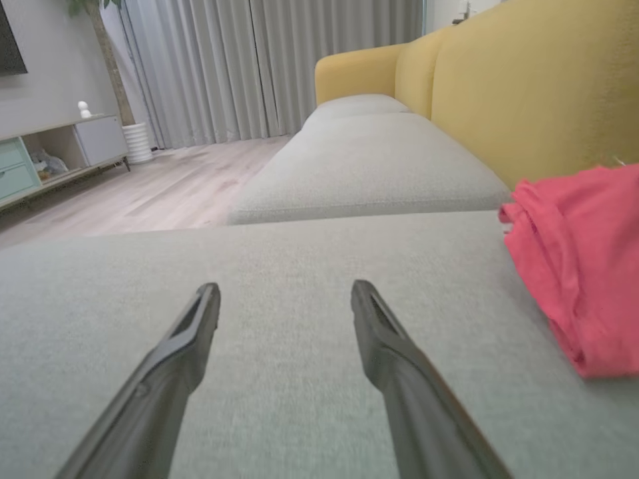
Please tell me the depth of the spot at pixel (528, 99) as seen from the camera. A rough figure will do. ~67 cm
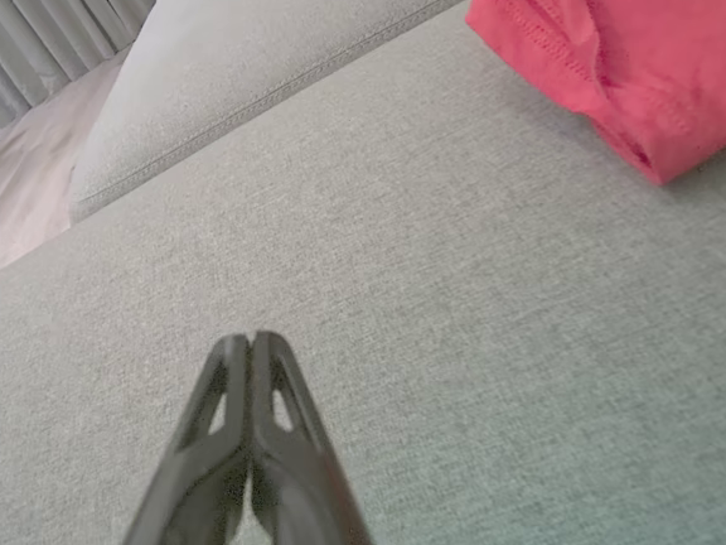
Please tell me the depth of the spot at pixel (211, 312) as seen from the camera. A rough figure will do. ~24 cm
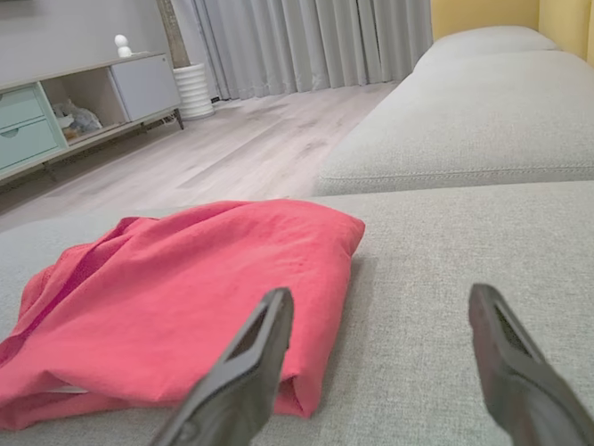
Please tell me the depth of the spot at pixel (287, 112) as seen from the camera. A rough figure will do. ~314 cm
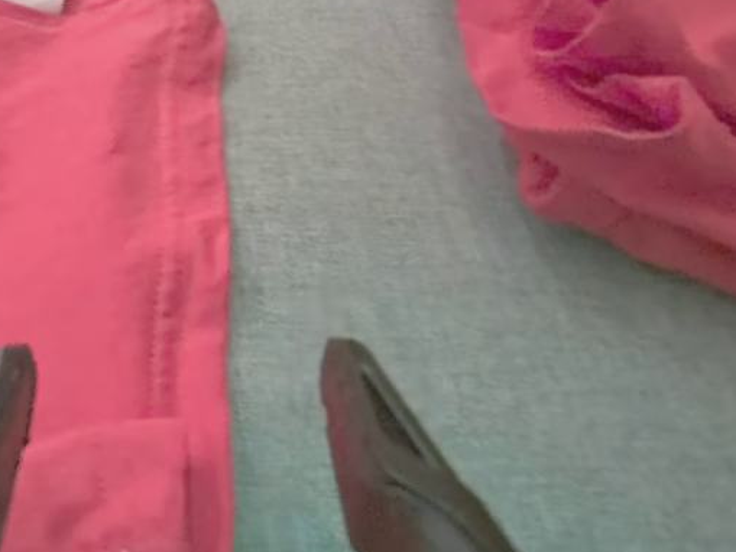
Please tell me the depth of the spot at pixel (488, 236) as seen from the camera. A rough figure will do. ~19 cm
